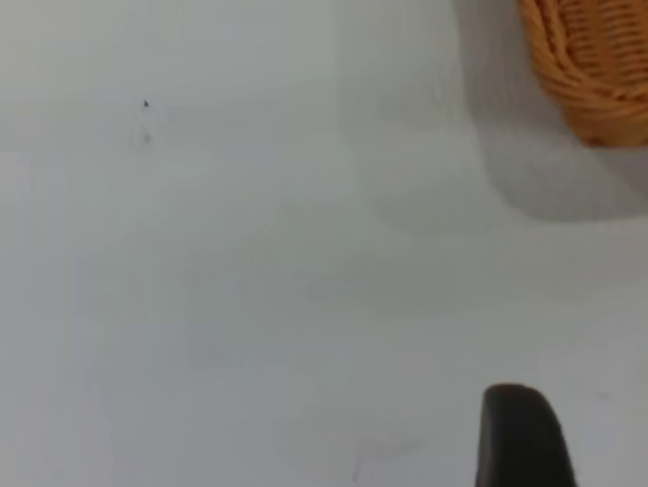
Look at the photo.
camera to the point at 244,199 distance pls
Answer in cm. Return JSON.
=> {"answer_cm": 47.5}
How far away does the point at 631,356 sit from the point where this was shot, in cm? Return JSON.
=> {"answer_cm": 43.3}
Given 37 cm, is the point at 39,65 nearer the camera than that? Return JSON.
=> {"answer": false}
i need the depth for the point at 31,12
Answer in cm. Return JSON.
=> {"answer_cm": 52.5}
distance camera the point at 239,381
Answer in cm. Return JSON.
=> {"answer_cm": 43.9}
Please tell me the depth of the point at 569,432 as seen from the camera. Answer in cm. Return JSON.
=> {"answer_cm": 42.1}
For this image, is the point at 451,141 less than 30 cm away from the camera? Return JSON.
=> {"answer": false}
